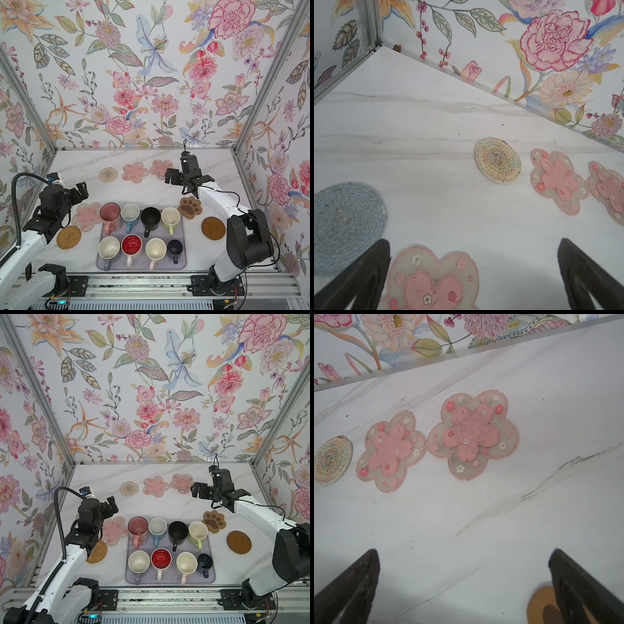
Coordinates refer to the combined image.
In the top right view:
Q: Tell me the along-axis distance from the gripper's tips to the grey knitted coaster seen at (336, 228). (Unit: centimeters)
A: 10.0
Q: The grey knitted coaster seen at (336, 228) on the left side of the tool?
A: Yes.
